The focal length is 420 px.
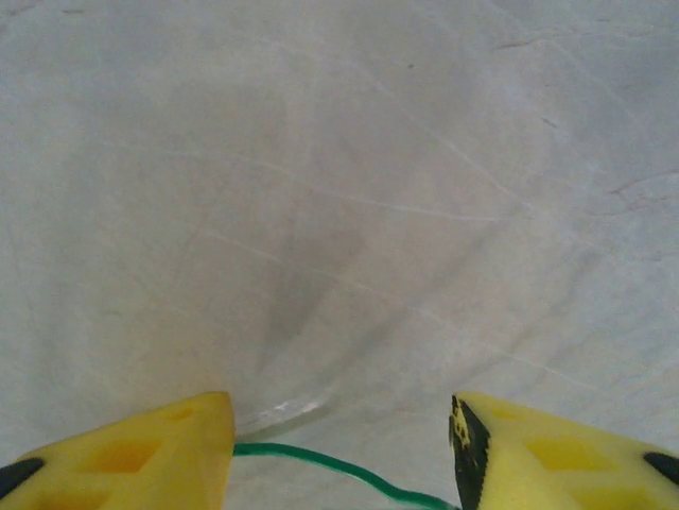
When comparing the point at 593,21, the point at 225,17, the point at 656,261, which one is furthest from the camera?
the point at 656,261

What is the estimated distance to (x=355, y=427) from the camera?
0.108m

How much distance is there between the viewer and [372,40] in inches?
3.33

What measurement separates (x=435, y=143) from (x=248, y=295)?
0.176 feet

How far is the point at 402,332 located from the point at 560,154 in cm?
6.0

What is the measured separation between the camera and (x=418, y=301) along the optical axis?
0.339 feet

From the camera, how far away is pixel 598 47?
0.325 feet

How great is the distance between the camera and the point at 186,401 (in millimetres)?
85

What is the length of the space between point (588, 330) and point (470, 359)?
0.131 feet

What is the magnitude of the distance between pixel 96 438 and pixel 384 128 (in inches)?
3.17

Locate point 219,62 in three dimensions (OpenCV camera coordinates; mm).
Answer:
(-22, -37, 78)

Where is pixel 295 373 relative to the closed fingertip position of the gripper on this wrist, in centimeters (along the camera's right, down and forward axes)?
(-1.1, -0.7, 0.6)

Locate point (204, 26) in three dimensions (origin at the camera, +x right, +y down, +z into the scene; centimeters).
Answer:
(-2.4, -4.2, 7.6)

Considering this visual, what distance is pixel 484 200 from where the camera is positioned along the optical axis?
10.1cm

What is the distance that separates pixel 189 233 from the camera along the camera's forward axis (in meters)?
0.084

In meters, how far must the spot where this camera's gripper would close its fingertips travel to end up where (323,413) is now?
0.013

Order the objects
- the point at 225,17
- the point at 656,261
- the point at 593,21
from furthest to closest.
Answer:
the point at 656,261 > the point at 593,21 > the point at 225,17

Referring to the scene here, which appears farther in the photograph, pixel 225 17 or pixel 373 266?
pixel 373 266

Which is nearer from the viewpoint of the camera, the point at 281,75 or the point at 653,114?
the point at 281,75

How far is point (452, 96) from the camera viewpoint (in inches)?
3.63

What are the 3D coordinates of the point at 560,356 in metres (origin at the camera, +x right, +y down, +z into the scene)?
(0.067, 0.029, 0.122)

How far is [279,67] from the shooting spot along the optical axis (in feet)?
0.266

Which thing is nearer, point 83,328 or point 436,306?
point 83,328

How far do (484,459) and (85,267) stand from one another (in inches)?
3.24

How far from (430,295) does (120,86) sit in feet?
0.262

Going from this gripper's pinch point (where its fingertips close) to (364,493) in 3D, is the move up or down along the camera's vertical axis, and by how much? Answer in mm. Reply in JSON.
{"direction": "down", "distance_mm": 30}

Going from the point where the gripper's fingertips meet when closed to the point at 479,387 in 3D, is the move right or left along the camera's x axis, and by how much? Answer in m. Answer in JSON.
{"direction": "right", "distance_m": 0.039}
